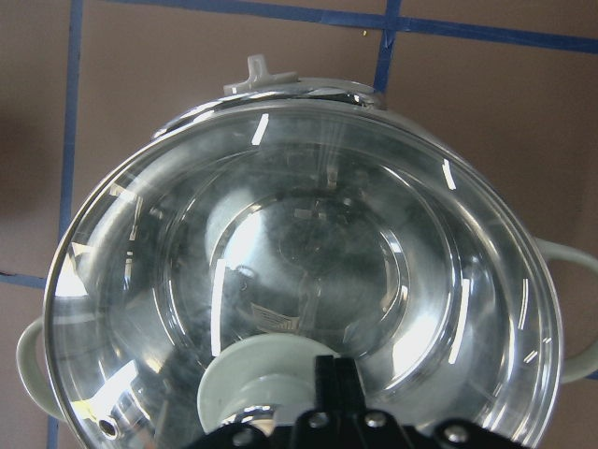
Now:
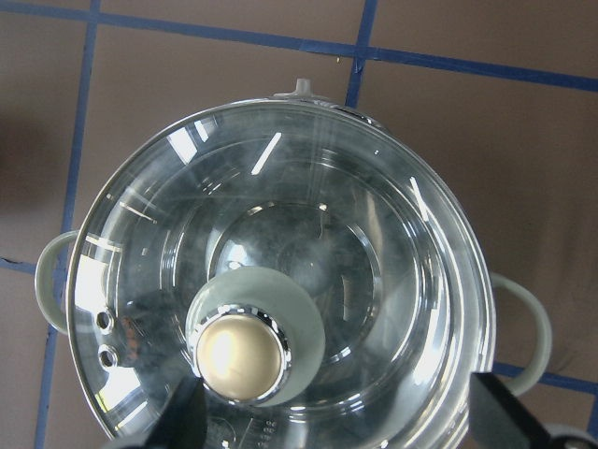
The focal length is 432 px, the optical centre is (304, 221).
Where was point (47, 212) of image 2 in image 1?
[41, 218]
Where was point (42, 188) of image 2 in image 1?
[33, 191]
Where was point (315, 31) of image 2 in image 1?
[337, 0]
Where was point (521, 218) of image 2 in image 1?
[571, 203]
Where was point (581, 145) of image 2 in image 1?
out of view
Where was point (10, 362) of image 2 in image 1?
[13, 383]
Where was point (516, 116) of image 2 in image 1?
[565, 91]
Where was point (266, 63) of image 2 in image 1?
[282, 39]
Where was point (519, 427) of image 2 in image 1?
on the gripper
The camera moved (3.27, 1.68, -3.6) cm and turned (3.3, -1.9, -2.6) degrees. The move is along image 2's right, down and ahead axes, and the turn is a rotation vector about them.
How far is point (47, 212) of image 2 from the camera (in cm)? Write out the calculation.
Same point in image 1: (41, 218)
Lens distortion: small
Without the rotation = (41, 218) rotated by (-3.3, 1.9, 2.6) degrees = (60, 231)
Shift in y = 231 - 212 = 19 px
Pixels from centre = 231 - 221 = 10 px
Depth = (focal length * move down - pixels from centre * move ahead) / shift = (432 * 1.68 - 10 * (-3.6)) / 19 = (725.76 - (-36)) / 19 = 761.76 / 19 = 40.1 cm
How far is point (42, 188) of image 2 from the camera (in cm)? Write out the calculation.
Same point in image 1: (33, 191)
Lens distortion: small
Without the rotation = (33, 191) rotated by (-3.3, 1.9, 2.6) degrees = (54, 205)
Shift in y = 205 - 188 = 17 px
Pixels from centre = 205 - 221 = -16 px
Depth = (focal length * move down - pixels from centre * move ahead) / shift = (432 * 1.68 - (-16) * (-3.6)) / 17 = (725.76 - 57.6) / 17 = 668.16 / 17 = 39.3 cm
